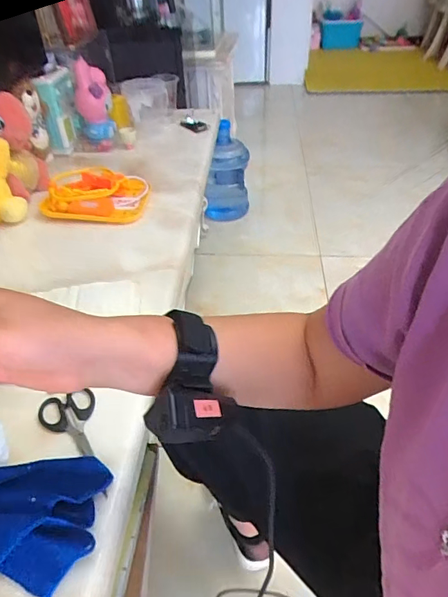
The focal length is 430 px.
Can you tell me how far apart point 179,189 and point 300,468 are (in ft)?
2.244

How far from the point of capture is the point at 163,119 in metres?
1.167

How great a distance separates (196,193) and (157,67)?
1.940 feet

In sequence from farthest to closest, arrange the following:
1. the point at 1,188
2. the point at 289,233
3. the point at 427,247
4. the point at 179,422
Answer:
the point at 289,233, the point at 1,188, the point at 179,422, the point at 427,247

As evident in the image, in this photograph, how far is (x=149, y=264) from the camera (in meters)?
0.762

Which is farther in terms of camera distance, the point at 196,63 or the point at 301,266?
the point at 301,266

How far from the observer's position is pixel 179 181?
98.8 cm

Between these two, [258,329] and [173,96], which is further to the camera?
[173,96]

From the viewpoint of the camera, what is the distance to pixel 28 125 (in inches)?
34.51

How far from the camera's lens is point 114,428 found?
0.490 m

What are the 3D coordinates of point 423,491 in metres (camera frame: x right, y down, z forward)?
(0.106, 0.102, 0.229)

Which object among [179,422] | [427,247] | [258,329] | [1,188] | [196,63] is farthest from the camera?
[196,63]

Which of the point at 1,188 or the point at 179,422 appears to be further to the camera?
the point at 1,188

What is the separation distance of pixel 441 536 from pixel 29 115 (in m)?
0.999

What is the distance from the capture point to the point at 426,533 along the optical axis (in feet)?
0.719

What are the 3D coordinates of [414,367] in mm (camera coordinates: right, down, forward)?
(112, 40, 254)

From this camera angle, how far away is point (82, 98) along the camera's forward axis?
39.71 inches

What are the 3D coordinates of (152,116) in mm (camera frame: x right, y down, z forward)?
(-190, -482, 1142)

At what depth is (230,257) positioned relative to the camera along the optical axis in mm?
1531

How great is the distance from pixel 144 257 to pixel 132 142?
1.491 ft

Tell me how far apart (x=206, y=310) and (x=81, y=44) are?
2.611 feet

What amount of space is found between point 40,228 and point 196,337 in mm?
620

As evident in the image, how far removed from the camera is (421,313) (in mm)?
248
